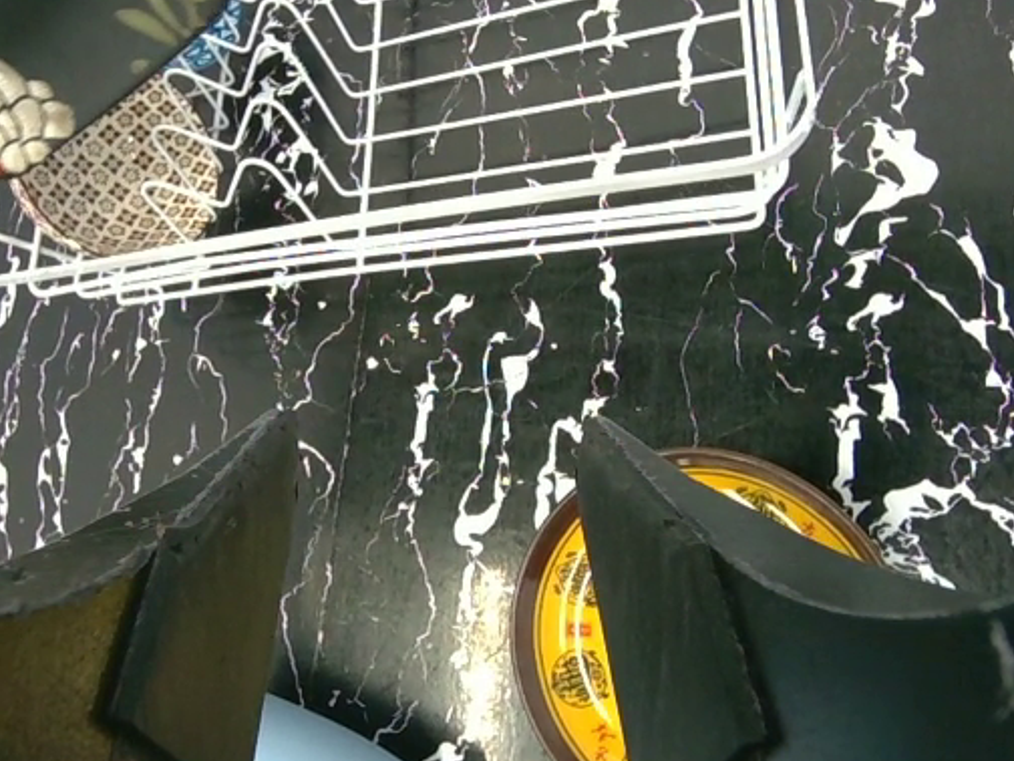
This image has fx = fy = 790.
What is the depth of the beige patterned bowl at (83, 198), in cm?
41.4
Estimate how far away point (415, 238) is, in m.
0.38
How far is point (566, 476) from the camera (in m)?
0.36
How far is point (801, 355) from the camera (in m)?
0.33
